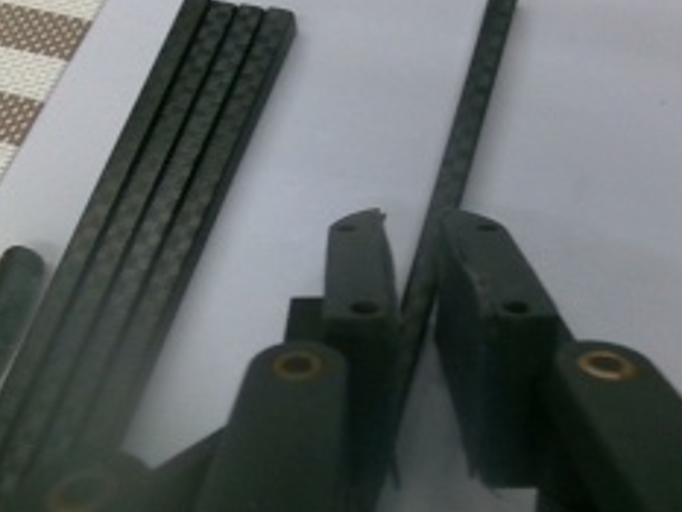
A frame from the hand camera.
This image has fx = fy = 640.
Depth of the lone chopstick at x=461, y=153 from the viewer in m? A rough figure will do. Answer: 0.12 m
distance from camera to the spot at x=534, y=127 in m? A rough figure will do. Answer: 0.13 m
Report the depth value at the spot at x=36, y=133. Measure in m. A rough figure will do. Answer: 0.14 m
How far do you reckon the spot at x=165, y=42 is from the lone chopstick at x=461, y=153 in m? A rough figure will do. Answer: 0.07 m
Say the depth of the spot at x=639, y=109. Measure in m. A rough figure will do. Answer: 0.12 m
Depth of the spot at x=165, y=42 from the viewer in m? A rough figure will do. Answer: 0.13 m
Need depth of the spot at x=595, y=247 from the camera. Measure in m. A rough figure will do. Answer: 0.12 m
